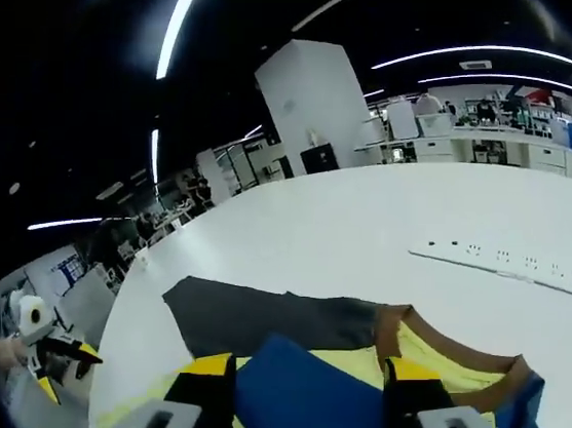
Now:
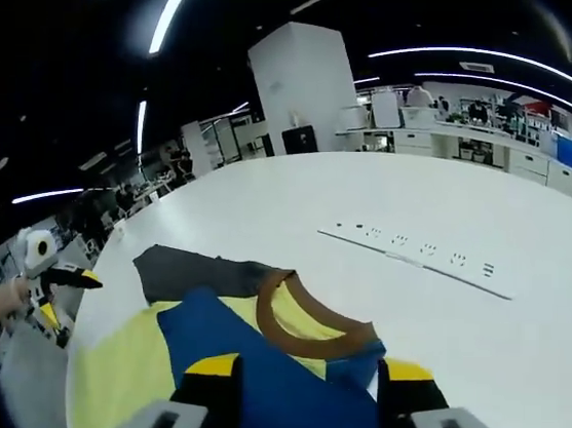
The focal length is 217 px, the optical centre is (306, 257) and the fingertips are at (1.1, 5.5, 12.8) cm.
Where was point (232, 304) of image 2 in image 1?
[337, 360]
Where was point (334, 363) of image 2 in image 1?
[501, 413]
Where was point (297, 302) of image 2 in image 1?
[431, 346]
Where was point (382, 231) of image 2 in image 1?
[481, 247]
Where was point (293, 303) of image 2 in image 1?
[428, 349]
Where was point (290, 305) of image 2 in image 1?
[426, 352]
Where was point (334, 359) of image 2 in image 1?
[500, 408]
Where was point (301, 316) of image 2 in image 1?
[444, 364]
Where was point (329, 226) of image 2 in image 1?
[419, 246]
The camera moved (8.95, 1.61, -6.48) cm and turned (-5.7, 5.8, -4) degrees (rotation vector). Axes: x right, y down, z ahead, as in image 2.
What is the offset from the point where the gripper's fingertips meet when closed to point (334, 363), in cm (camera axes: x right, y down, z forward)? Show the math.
Same point in image 1: (501, 413)
Lens distortion: too large to triangulate
Depth by eye ≈ 15.3 cm
Right of the camera ≈ 2.1 cm
Down from the camera ≈ 8.2 cm
Offset = (right, down, depth) - fingertips = (2.1, 8.2, 15.3) - (1.1, 5.5, 12.8) = (1.0, 2.7, 2.5) cm
If I closed now, would that point be between the fingertips? no
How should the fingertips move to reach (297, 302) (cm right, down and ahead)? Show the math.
Same point in image 1: (431, 346)
Lens distortion: too large to triangulate
Depth by eye ≈ 21.9 cm
Right of the camera = (x - centre x) * depth / focal length = (297 - 306) * 21.9 / 217 = -0.9 cm
Down from the camera = (y - centre y) * depth / focal length = (302 - 257) * 21.9 / 217 = 4.5 cm
Offset = (right, down, depth) - fingertips = (-0.9, 4.5, 21.9) - (1.1, 5.5, 12.8) = (-2.0, -1.0, 9.1) cm
If I closed now, would that point be between the fingertips? no
